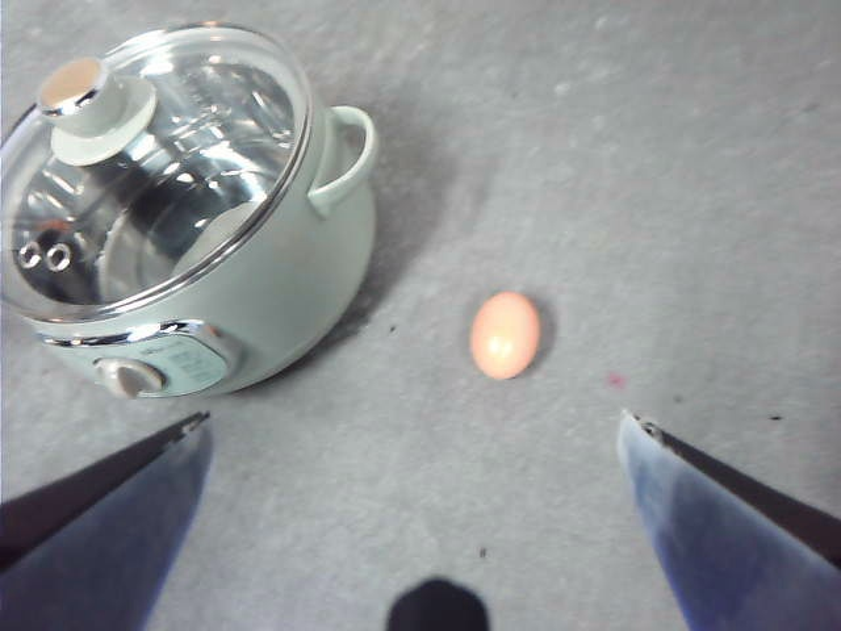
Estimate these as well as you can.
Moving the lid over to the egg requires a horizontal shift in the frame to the right.
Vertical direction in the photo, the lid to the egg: down.
